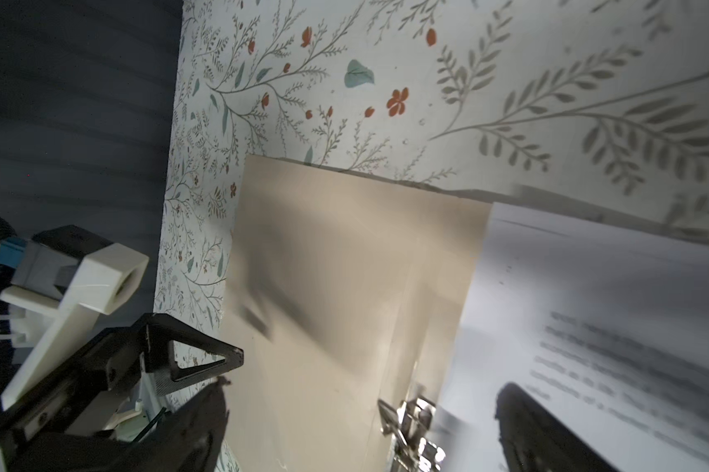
- If the camera image is displayed rotated a half-turn, which side, left or right, would the metal clip seen at (417,456) be on relative to the page seen at (623,322)?
Options: left | right
- right
- Does the metal clip seen at (417,456) miss out on being the less distant of it and the page seen at (623,322) from the lens?
Options: yes | no
- yes
- Along the camera's left-right direction, which way would the metal clip seen at (417,456) have to move to get closer to the page seen at (623,322): left or right?
Options: left | right
- right
